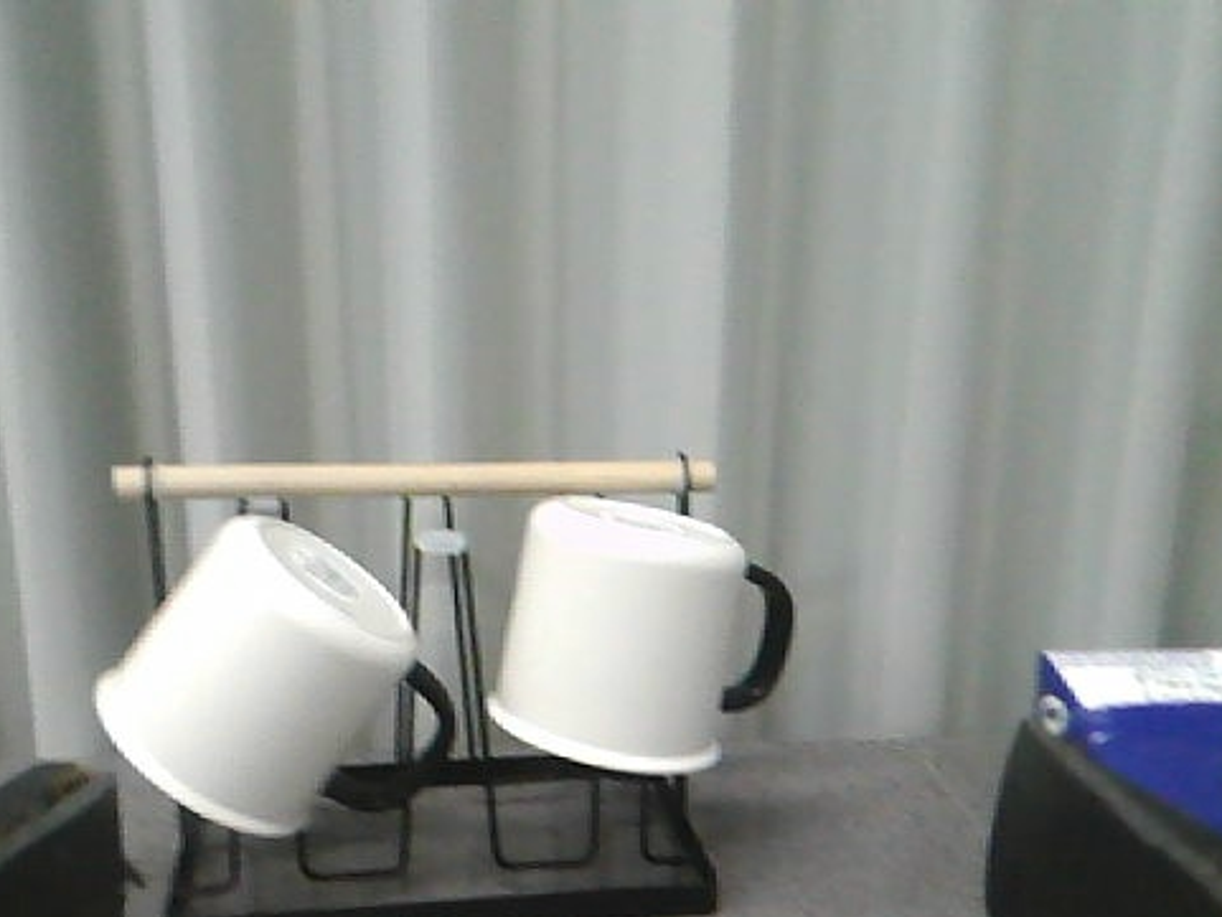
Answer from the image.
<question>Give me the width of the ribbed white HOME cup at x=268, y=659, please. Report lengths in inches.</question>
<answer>Approximately 3.4 inches.</answer>
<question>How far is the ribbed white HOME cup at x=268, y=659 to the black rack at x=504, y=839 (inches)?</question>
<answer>It comes to 7.1 inches.</answer>
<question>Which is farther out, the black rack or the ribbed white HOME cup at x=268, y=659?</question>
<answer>It's the black rack.</answer>
